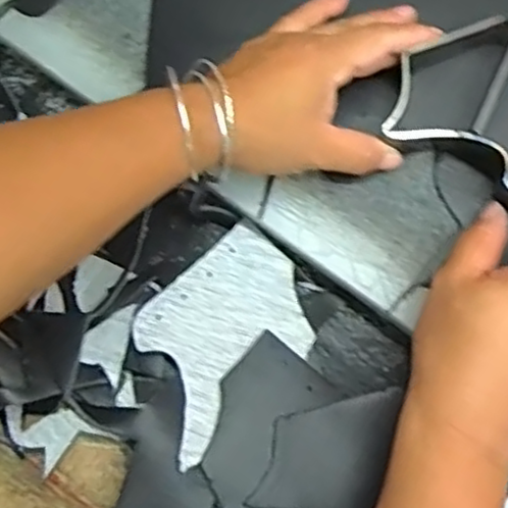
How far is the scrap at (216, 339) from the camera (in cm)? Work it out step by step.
Edge pixels: (241, 224), (182, 470)
Physical span: about 15.2 cm
Span in pixels = sqrt((241 - 182)^2 + (470 - 224)^2) = 253 px
Focal length: about 720 px
Depth = focal length * physical span / span in pixels = 720 * 15.2 / 253 = 43.3 cm
